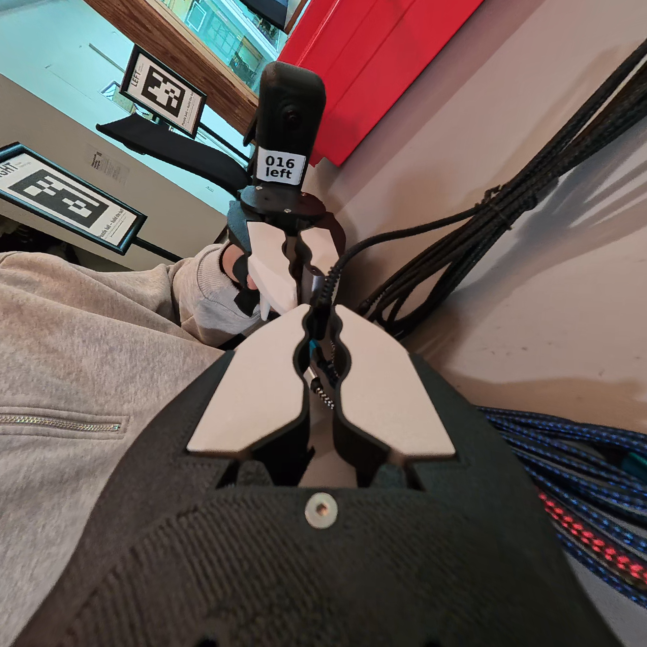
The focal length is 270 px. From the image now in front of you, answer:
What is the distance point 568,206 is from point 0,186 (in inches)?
38.89

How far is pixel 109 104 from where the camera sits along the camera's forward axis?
11.208 feet

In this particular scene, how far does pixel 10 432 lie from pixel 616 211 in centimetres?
40.8

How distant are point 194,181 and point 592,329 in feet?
15.072

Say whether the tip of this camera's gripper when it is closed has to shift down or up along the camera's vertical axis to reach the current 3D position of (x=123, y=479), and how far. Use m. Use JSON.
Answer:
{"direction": "down", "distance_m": 0.041}

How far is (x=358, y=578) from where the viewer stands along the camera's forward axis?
0.043 metres

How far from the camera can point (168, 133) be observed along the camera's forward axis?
1093 millimetres

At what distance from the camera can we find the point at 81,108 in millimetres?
3085

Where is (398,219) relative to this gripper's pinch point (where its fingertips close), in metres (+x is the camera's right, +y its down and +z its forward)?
(0.065, -0.083, 0.089)

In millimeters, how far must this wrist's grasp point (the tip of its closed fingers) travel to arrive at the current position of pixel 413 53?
304

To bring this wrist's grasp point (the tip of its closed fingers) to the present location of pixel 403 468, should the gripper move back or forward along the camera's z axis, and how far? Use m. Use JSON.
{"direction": "back", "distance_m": 0.083}

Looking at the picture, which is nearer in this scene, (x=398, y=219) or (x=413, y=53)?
(x=398, y=219)

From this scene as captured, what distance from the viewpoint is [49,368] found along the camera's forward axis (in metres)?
0.250

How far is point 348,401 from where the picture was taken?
7.8 centimetres

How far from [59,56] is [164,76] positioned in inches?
145.77

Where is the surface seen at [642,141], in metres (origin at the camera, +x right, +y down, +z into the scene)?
(0.148, -0.084, 0.126)

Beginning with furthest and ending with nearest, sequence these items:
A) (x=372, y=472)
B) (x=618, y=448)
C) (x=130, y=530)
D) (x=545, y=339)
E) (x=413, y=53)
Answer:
(x=413, y=53) > (x=545, y=339) > (x=618, y=448) > (x=372, y=472) > (x=130, y=530)

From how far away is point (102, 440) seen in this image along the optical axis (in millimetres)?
239

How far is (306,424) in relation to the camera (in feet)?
0.252

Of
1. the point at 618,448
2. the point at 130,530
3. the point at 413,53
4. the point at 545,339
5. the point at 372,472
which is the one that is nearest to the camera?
the point at 130,530

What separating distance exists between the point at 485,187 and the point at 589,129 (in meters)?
0.057

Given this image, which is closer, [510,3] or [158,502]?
[158,502]

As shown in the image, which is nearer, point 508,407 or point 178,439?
point 178,439

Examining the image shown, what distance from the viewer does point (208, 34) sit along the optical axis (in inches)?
180.62

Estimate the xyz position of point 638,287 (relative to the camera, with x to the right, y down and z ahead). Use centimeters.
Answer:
(12.7, -1.4, 10.9)

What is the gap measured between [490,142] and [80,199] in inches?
38.06

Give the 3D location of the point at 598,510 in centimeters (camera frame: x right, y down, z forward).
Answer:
(9.3, 6.3, 9.2)
